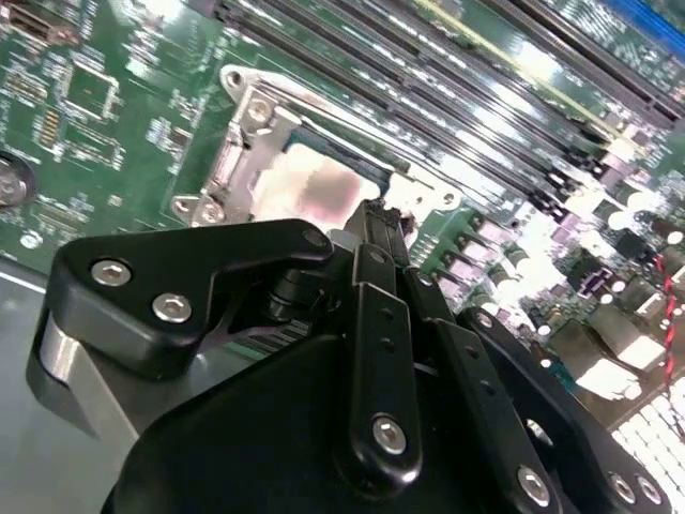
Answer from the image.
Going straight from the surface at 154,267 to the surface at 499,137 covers 13.3 cm.
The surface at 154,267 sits 7.8 cm from the camera.
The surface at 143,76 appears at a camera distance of 15.0 cm.
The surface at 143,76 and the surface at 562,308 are 20.4 cm apart.
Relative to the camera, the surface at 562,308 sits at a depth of 20.1 cm.
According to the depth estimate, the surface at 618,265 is 18.7 cm from the camera.
